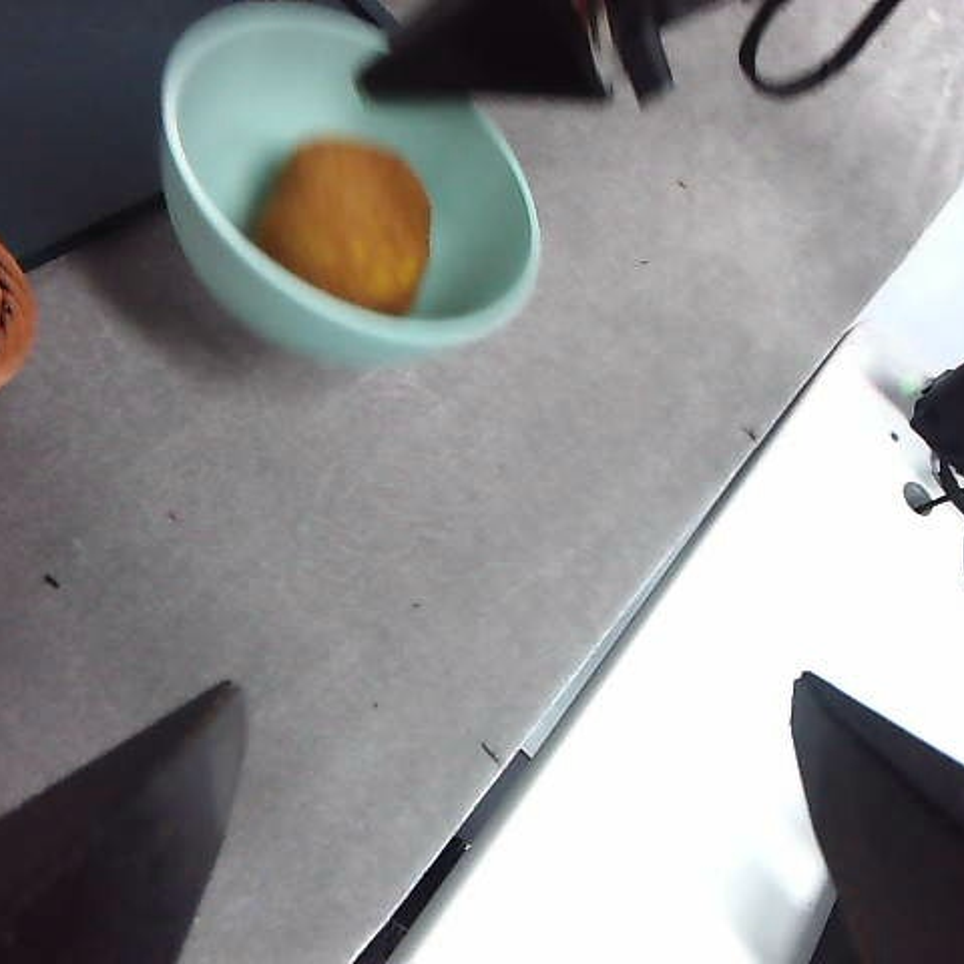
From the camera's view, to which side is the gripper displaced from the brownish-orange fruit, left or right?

right

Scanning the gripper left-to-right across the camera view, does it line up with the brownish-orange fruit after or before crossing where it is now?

before

